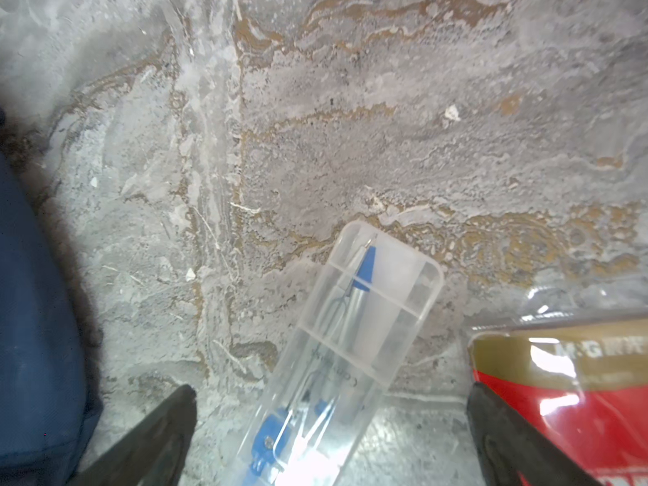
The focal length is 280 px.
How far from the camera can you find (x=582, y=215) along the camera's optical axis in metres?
0.099

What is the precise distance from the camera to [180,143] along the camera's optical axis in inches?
5.98

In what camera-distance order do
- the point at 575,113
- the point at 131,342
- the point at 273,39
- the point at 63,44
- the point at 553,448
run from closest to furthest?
the point at 553,448
the point at 575,113
the point at 273,39
the point at 131,342
the point at 63,44

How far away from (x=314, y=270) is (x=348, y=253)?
1.8cm

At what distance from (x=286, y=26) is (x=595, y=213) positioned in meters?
0.151

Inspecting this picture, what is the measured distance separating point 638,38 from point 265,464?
21.8 centimetres

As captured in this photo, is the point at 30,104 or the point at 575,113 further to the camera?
the point at 30,104

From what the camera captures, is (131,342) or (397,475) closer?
(397,475)

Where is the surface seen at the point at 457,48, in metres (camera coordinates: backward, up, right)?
(-0.112, 0.075, 0.055)

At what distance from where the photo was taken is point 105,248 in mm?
165

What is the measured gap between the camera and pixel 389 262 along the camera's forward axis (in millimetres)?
118

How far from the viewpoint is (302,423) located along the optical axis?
0.128 meters

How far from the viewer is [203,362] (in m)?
0.144

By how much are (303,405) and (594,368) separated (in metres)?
0.110

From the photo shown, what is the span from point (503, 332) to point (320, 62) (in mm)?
132

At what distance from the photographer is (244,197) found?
0.458ft

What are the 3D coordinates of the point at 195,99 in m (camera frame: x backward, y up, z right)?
(-0.150, 0.072, -0.069)

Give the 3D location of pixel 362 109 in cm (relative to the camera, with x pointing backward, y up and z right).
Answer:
(-12.3, 5.6, 1.7)

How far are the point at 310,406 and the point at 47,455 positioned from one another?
0.132 metres

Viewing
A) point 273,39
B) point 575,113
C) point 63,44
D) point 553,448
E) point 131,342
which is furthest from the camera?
point 63,44

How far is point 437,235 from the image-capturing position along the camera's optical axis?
113 millimetres

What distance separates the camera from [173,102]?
15.4 centimetres

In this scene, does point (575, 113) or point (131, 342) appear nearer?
point (575, 113)
